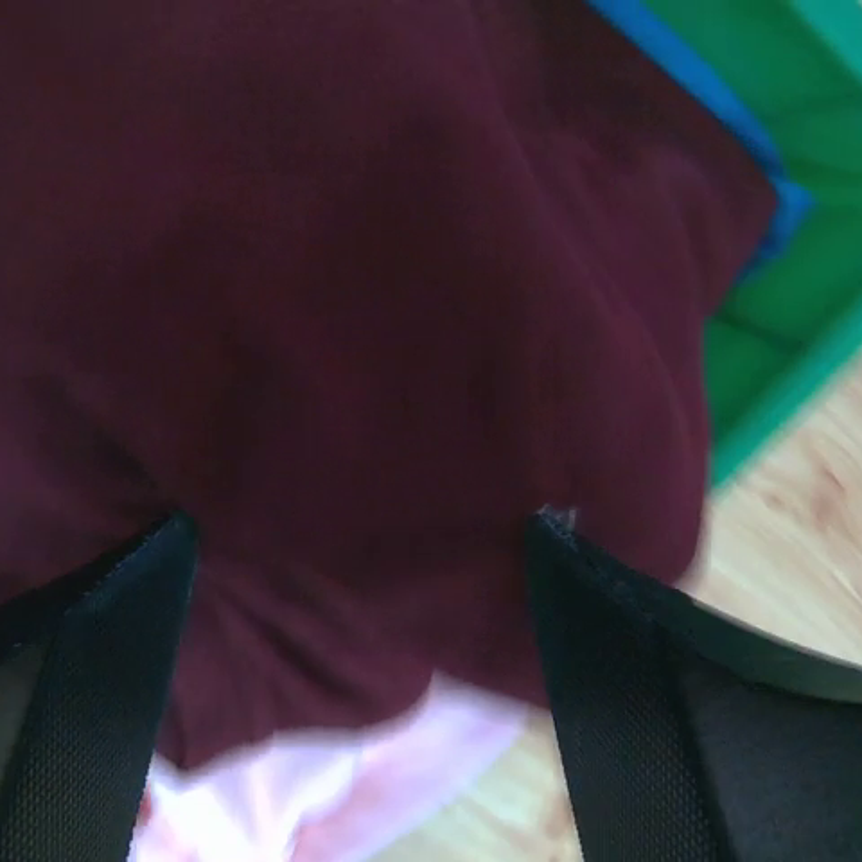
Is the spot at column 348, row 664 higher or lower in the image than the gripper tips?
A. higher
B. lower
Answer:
B
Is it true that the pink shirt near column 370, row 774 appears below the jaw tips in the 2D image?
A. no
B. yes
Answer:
B
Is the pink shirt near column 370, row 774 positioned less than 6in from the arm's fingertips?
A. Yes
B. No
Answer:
A
